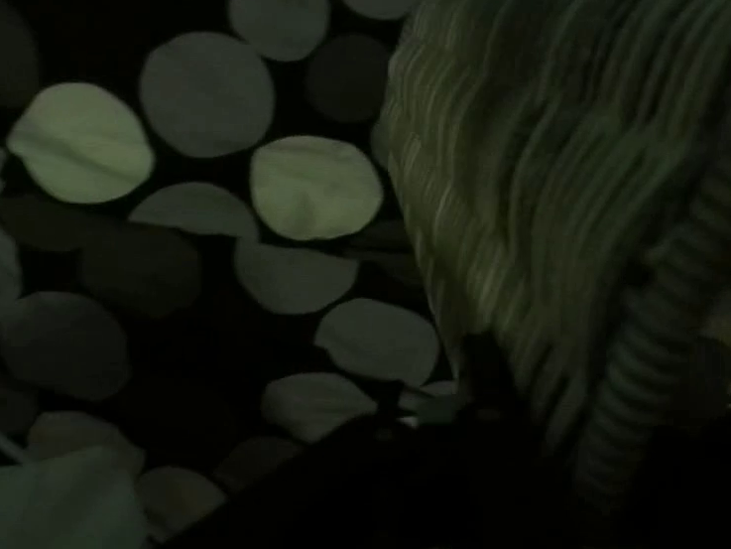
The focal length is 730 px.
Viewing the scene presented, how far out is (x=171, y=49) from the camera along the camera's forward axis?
437 mm

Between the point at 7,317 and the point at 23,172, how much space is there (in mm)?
118

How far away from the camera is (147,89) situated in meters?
0.451

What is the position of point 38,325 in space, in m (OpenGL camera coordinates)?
(-0.241, -0.038, -0.539)

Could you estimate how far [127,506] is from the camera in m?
0.396

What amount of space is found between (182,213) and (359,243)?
11.8cm

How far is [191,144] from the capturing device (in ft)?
1.513

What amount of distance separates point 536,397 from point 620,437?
0.025 metres

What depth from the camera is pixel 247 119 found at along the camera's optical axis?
44.8 centimetres

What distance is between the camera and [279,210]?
47.2 centimetres

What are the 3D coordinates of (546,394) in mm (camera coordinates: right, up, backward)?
(31, -21, -125)

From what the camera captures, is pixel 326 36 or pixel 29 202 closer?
pixel 326 36

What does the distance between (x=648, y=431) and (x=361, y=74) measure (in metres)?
0.350

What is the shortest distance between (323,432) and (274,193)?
0.187 metres

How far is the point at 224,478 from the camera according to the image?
1.885 ft

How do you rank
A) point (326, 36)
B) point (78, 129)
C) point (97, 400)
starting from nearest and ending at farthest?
point (326, 36) → point (78, 129) → point (97, 400)

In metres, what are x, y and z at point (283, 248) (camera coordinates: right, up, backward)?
(-0.054, 0.017, -0.484)

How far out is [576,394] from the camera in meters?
0.115

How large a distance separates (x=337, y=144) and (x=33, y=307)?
10.30 inches

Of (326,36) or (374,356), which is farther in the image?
(374,356)

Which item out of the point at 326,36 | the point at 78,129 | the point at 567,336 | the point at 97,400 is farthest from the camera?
the point at 97,400

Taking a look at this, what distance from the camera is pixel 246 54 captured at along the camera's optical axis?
43.0 centimetres

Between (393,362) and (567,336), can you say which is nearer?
(567,336)
